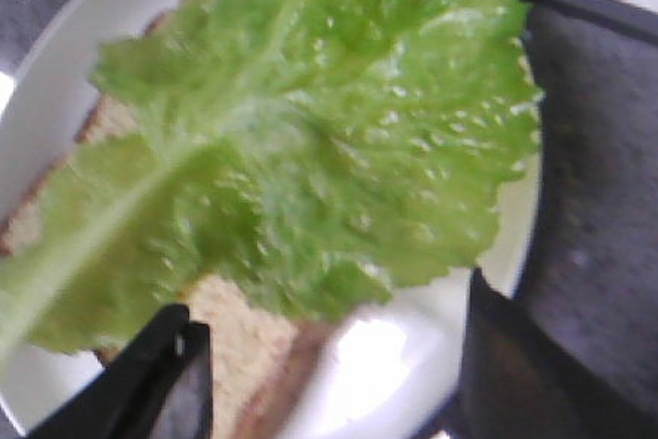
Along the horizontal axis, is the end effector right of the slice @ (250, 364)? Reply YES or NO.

YES

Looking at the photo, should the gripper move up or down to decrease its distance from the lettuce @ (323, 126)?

up

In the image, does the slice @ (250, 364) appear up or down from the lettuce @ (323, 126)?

down

